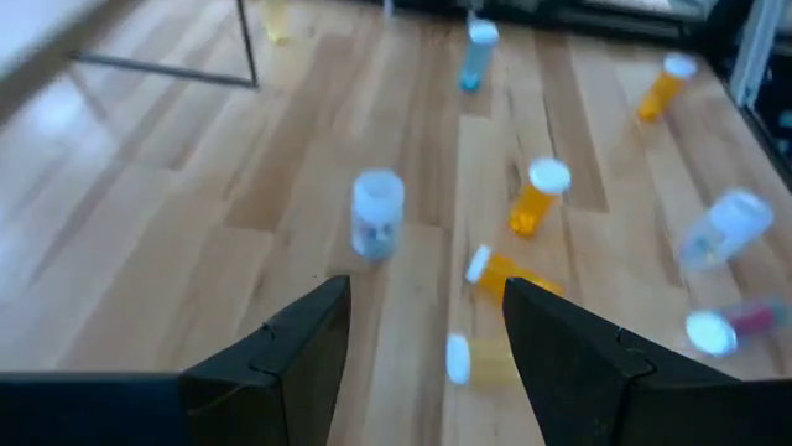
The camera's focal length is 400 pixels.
Turning the photo upside down by flipping it top to bottom, on which side would the yellow bottle located at (548, 171) appear, left or right?
right
Taking the yellow bottle located at (548, 171) as zero, is the gripper's sideways error toward the camera's left or right?
left
